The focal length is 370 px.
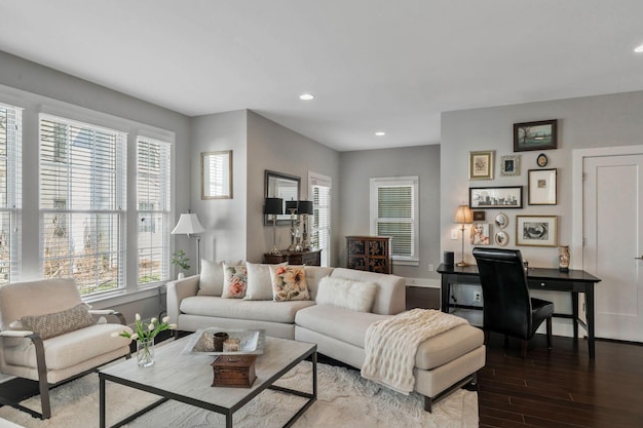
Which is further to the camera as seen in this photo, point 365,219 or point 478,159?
point 365,219

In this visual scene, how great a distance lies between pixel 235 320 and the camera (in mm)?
3764

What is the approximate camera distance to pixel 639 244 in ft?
13.2

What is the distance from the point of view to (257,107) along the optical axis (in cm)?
461

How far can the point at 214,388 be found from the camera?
2.07 metres

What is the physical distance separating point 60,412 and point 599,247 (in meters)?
5.23

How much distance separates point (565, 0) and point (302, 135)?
14.0 feet

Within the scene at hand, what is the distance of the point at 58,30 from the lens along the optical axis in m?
2.70

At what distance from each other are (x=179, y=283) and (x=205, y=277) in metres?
0.29

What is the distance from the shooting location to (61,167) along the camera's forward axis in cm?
351

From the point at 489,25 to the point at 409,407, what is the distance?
9.00ft

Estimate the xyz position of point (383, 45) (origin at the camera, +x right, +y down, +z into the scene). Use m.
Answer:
(0.49, -1.33, 2.93)

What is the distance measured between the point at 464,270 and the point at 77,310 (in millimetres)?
3838

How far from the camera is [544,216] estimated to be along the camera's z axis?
4338mm

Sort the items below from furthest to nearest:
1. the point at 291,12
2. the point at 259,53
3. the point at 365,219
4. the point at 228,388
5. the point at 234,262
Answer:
the point at 365,219 > the point at 234,262 > the point at 259,53 > the point at 291,12 > the point at 228,388

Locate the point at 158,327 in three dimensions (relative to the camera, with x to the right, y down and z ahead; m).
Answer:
(-1.07, 0.75, 2.42)

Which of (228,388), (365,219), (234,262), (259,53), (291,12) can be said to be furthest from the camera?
(365,219)

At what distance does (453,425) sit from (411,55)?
9.09 feet

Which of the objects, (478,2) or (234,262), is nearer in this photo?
(478,2)

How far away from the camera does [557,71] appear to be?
11.3 feet

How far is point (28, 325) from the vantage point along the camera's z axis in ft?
8.82

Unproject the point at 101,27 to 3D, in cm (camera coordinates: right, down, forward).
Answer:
(-157, -134, 264)

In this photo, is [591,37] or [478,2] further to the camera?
[591,37]
